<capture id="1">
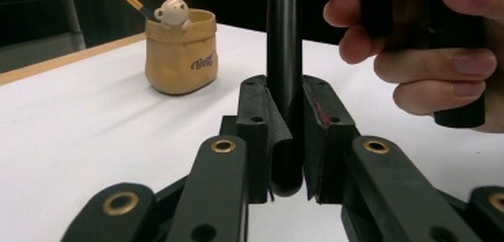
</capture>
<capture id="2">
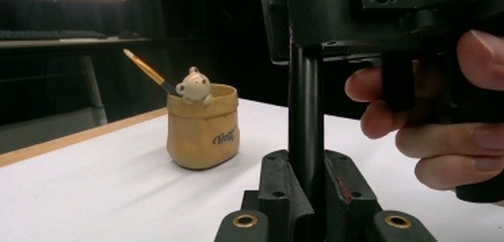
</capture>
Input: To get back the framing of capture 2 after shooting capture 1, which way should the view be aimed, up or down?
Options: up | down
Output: up
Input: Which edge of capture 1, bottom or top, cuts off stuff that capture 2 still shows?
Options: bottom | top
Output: top
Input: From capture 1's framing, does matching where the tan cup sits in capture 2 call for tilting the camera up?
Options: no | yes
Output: yes
